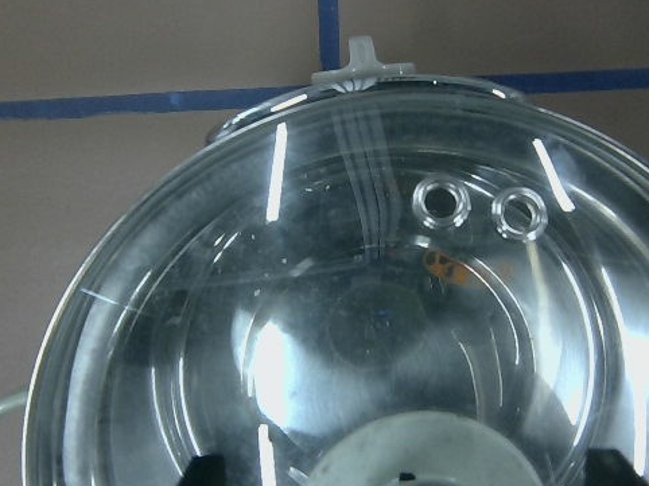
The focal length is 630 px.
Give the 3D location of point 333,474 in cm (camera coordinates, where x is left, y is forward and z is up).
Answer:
(-0.2, 16.4, -6.1)

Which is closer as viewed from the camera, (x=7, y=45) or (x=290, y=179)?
(x=290, y=179)

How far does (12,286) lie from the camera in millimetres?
332

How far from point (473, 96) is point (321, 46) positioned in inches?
5.78

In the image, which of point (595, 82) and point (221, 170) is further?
point (595, 82)

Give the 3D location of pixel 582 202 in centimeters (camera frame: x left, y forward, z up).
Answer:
(-8.5, 20.2, 1.3)

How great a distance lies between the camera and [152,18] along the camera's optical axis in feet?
1.025

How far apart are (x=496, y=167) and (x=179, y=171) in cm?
10.0

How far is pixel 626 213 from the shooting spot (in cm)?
19.4

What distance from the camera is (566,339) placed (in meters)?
0.268

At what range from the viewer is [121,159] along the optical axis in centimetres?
32.2

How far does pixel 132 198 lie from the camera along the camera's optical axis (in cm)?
32.4

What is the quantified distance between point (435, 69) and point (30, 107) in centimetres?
20.3

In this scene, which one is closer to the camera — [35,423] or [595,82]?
[35,423]

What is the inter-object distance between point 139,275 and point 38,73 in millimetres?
173

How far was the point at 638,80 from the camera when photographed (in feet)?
1.011

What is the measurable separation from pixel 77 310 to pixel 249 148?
0.232 feet

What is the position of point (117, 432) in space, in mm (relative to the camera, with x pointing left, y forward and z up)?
(70, 216, -64)

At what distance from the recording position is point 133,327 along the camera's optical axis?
209mm

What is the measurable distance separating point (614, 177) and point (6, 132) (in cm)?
28.4

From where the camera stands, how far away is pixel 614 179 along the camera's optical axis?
0.619 ft
